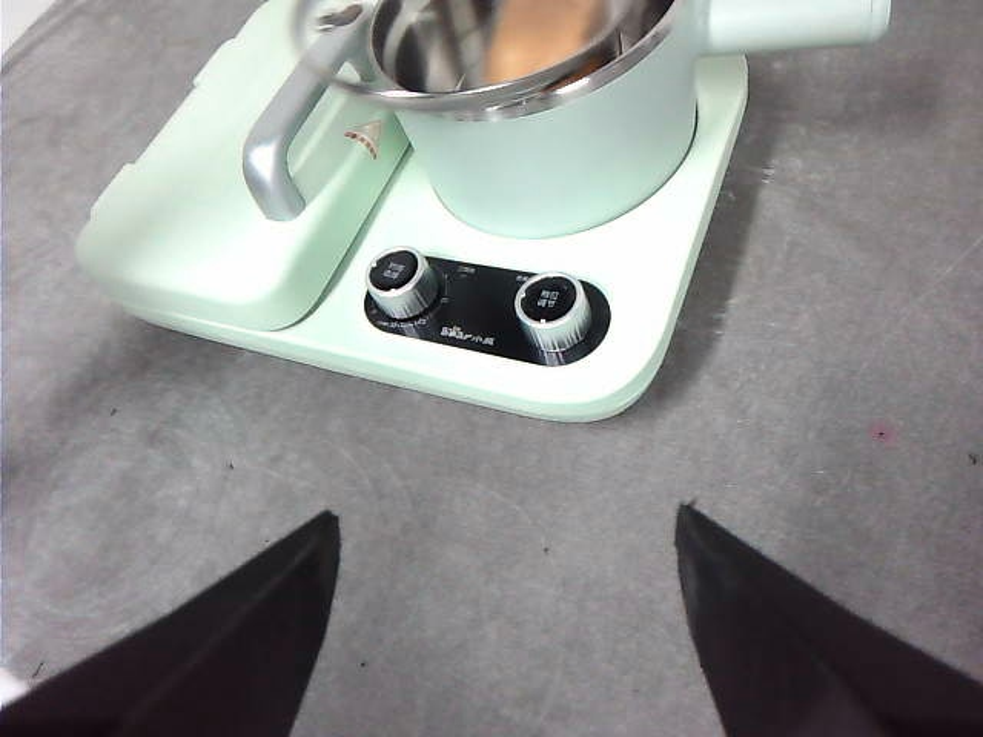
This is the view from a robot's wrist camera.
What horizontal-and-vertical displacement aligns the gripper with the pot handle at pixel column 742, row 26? Right: 11.1 centimetres; up: 10.2 centimetres
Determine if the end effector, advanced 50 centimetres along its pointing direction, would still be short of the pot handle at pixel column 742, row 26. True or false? False
